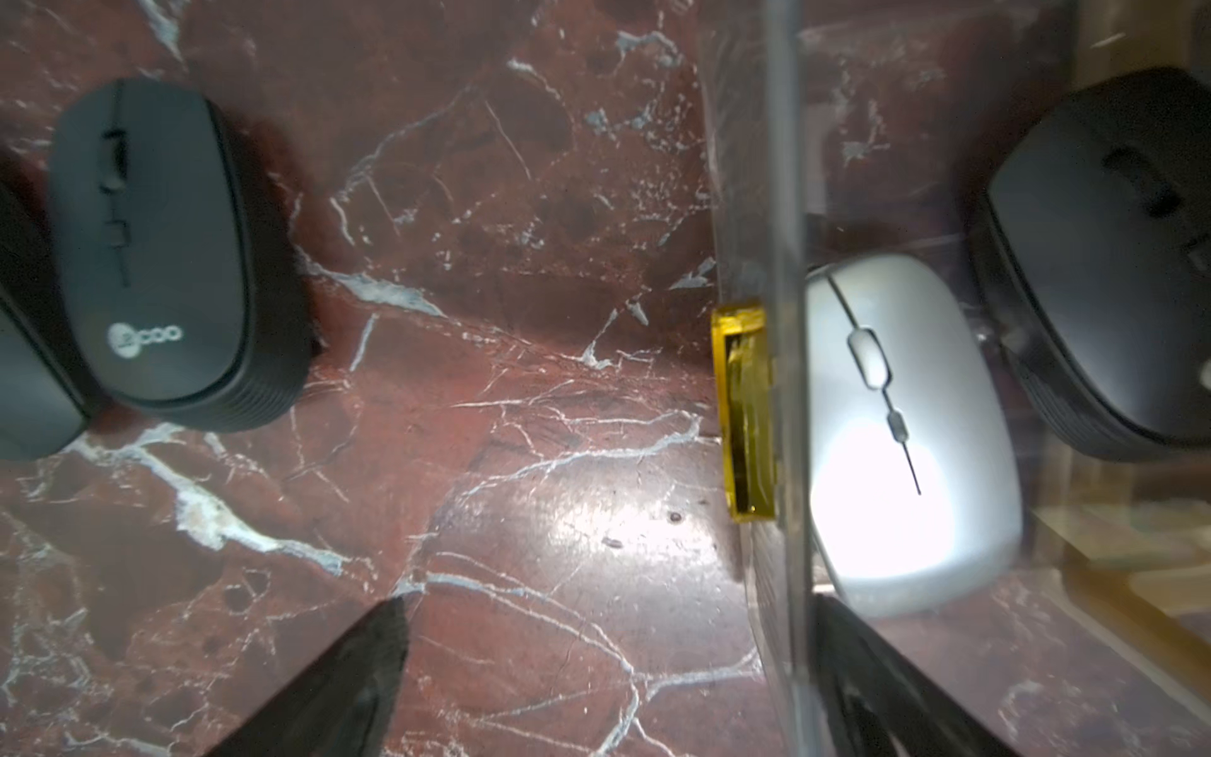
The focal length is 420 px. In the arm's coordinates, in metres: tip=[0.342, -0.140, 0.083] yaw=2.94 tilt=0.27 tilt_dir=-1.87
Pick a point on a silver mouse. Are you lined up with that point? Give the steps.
Silver mouse: pixel (911, 432)
Going straight down, the gripper lands at: (600, 484)
Offset right in the image ≈ 0.080 m
Offset up in the image ≈ 0.033 m
Image right, in the arm's axes = (cos(yaw), sin(yaw)) = (cos(2.94), sin(2.94)) = (-0.980, 0.200)
Image up, in the arm's axes = (-sin(yaw), cos(yaw)) = (-0.200, -0.980)
Move = offset right · image right + offset up · image up = 0.080 · (-0.980, 0.200) + 0.033 · (-0.200, -0.980) = (-0.085, -0.016) m
New position = tip + move = (0.342, -0.140) + (-0.085, -0.016) = (0.257, -0.156) m
Distance to move = √((-0.085)² + (-0.016)²) = 0.086 m
Lined up (within 0.02 m)? 0.086 ≥ 0.02, so no
